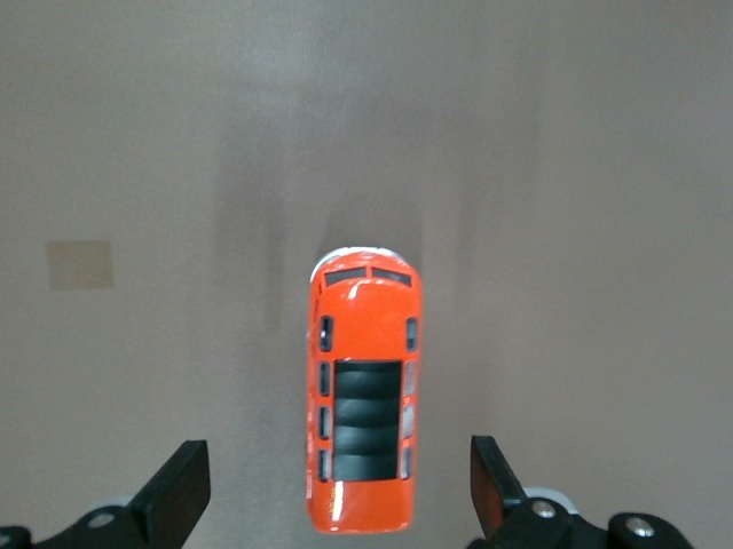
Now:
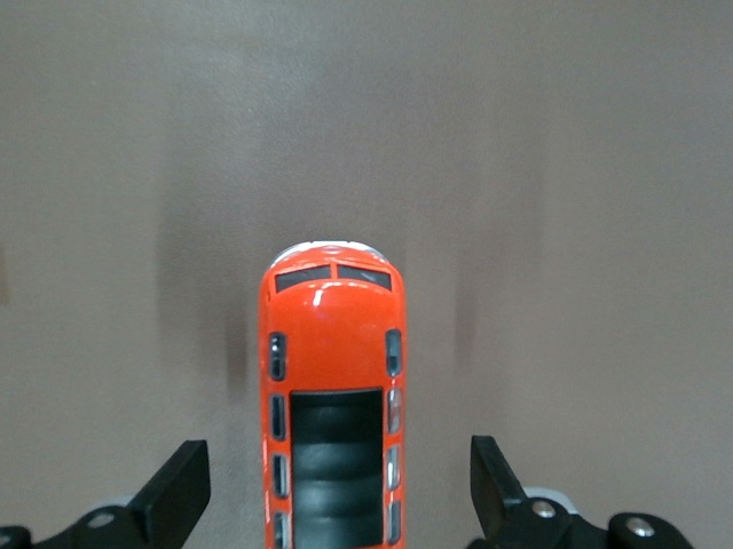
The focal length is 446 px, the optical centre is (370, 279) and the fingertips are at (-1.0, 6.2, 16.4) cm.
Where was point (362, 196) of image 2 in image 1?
[389, 211]
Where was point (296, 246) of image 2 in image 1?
[337, 250]
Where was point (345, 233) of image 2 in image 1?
[374, 240]
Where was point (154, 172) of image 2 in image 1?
[226, 188]
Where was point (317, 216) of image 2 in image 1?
[352, 226]
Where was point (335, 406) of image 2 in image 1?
[367, 372]
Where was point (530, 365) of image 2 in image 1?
[522, 354]
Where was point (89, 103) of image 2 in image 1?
[180, 133]
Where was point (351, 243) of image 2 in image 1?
[380, 249]
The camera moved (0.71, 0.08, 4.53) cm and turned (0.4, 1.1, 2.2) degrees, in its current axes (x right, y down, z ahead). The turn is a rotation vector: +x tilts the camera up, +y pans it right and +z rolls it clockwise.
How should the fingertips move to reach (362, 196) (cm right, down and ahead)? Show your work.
Match in image 1: (389, 211)
Lens distortion: small
Without the rotation = (389, 211) rotated by (-0.4, -1.1, -2.2) degrees = (378, 214)
Shift in y = 214 - 196 = 18 px
Pixels from centre = 214 - 279 = -65 px
Depth = (focal length * move down - pixels from centre * move ahead) / shift = (446 * 0.08 - (-65) * 4.53) / 18 = (35.68 - (-294.45)) / 18 = 330.13 / 18 = 18.3 cm
Right of the camera = (x - centre x) * depth / focal length = (362 - 370) * 18.3 / 446 = -0.3 cm
Down from the camera = (y - centre y) * depth / focal length = (196 - 279) * 18.3 / 446 = -3.4 cm
Offset = (right, down, depth) - fingertips = (-0.3, -3.4, 18.3) - (-1.0, 6.2, 16.4) = (0.7, -9.6, 1.9) cm
Would closing now pinch that exact spot? no
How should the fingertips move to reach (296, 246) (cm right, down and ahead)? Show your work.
Match in image 1: (337, 250)
Lens distortion: small
Without the rotation = (337, 250) rotated by (-0.4, -1.1, -2.2) degrees = (327, 255)
Shift in x = 327 - 296 = 31 px
Pixels from centre = 327 - 370 = -43 px
Depth = (focal length * move right - pixels from centre * move ahead) / shift = (446 * 0.71 - (-43) * 4.53) / 31 = (316.66 - (-194.79)) / 31 = 511.45 / 31 = 16.5 cm
Right of the camera = (x - centre x) * depth / focal length = (296 - 370) * 16.5 / 446 = -2.7 cm
Down from the camera = (y - centre y) * depth / focal length = (246 - 279) * 16.5 / 446 = -1.2 cm
Offset = (right, down, depth) - fingertips = (-2.7, -1.2, 16.5) - (-1.0, 6.2, 16.4) = (-1.7, -7.4, 0.1) cm
Would closing now pinch that exact spot? no
